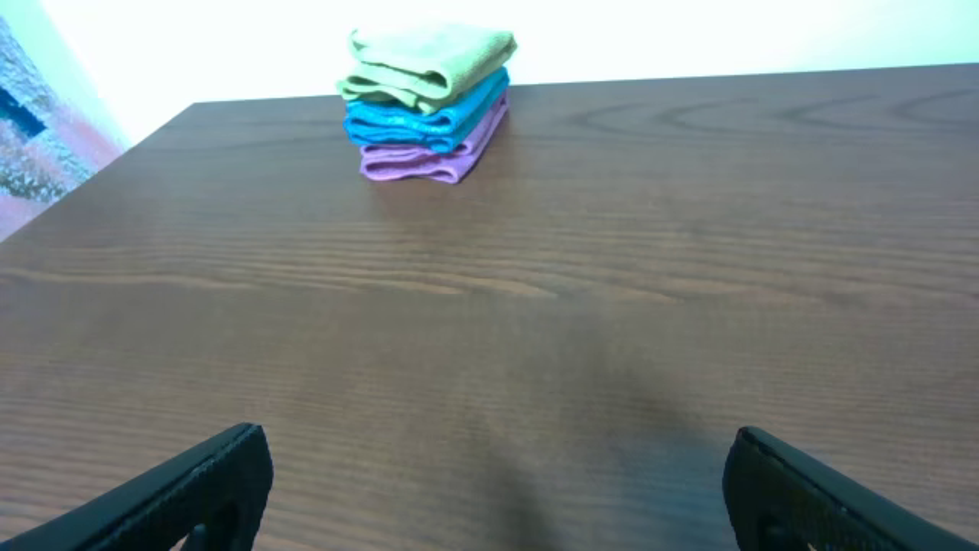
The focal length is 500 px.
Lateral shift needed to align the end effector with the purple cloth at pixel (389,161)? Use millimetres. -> 94 mm to the left
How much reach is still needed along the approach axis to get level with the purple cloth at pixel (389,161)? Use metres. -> 0.376 m
